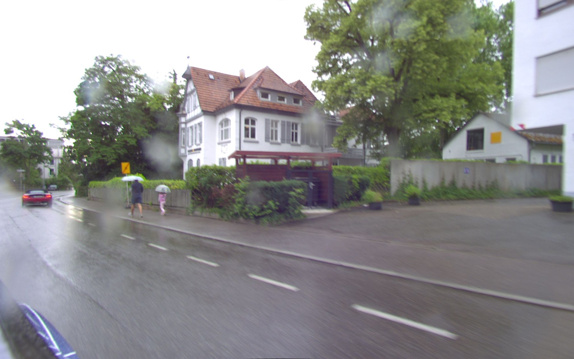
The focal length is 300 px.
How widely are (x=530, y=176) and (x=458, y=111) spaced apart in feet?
19.4

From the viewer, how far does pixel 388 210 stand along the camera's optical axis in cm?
1220

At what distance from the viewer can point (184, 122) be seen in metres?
32.3

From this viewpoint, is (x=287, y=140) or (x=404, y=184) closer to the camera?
(x=404, y=184)

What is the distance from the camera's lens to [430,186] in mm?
16627

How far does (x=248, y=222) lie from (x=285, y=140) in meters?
18.0

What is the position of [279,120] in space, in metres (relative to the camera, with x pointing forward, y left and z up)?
(27.14, 0.23, 5.13)

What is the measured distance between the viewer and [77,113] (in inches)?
1270

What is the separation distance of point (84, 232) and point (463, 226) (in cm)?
1141

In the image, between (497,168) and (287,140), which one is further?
(287,140)

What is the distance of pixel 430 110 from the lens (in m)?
19.2

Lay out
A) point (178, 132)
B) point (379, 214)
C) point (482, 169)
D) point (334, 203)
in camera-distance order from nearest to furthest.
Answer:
point (379, 214)
point (334, 203)
point (482, 169)
point (178, 132)

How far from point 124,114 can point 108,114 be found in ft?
4.84

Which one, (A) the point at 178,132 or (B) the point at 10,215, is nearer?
(B) the point at 10,215

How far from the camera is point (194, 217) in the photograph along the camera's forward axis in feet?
41.0

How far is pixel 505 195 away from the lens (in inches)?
693

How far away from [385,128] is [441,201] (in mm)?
10360

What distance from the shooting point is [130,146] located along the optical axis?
35.2m

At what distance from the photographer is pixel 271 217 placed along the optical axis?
389 inches

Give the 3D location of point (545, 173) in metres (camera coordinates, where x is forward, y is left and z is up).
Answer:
(19.30, -16.99, 0.34)

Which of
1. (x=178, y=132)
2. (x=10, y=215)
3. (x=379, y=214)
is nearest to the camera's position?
(x=379, y=214)

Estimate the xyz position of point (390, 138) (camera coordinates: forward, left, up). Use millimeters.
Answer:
(22911, -8267, 3013)

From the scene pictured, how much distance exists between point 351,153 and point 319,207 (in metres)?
17.7
